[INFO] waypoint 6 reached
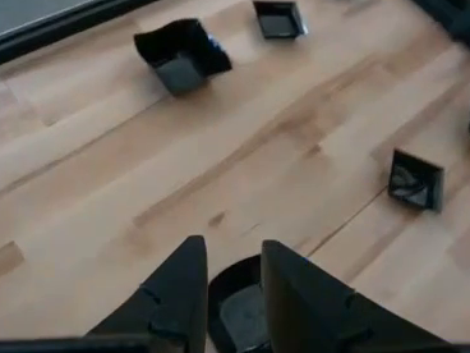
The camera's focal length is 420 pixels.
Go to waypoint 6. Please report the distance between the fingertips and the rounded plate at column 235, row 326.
270mm
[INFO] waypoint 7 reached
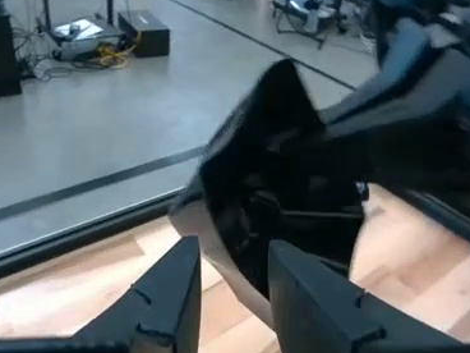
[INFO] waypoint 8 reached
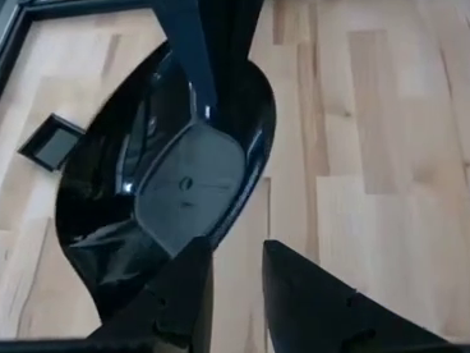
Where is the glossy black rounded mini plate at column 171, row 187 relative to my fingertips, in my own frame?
left 21mm, up 4mm, forward 42mm
